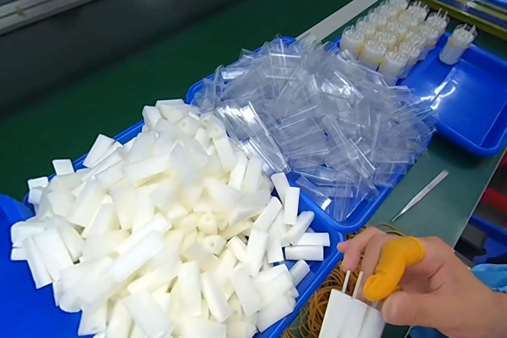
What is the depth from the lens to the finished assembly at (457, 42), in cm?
54.2
